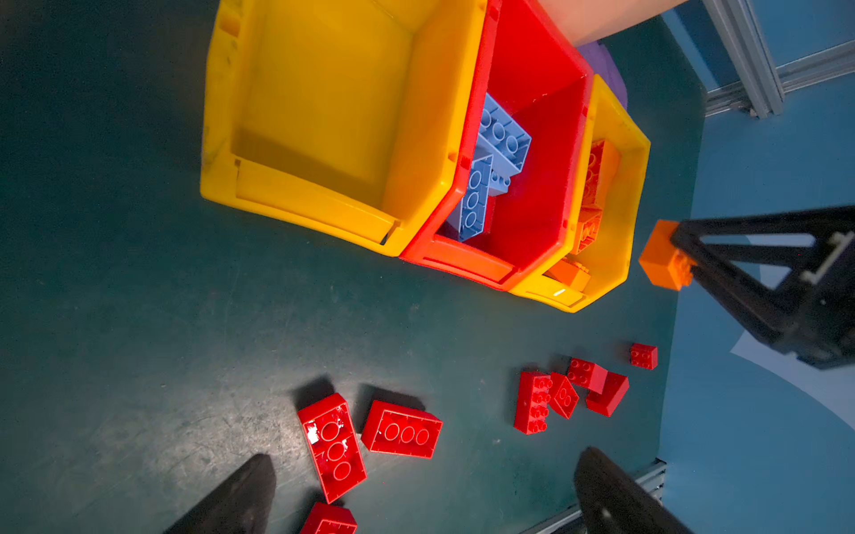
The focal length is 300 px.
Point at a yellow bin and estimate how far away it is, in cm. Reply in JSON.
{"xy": [339, 82], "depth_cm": 21.1}
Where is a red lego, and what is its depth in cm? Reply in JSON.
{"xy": [327, 425], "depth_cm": 21.5}
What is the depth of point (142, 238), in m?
0.17
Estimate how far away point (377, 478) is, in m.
0.26
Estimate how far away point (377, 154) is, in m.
0.23
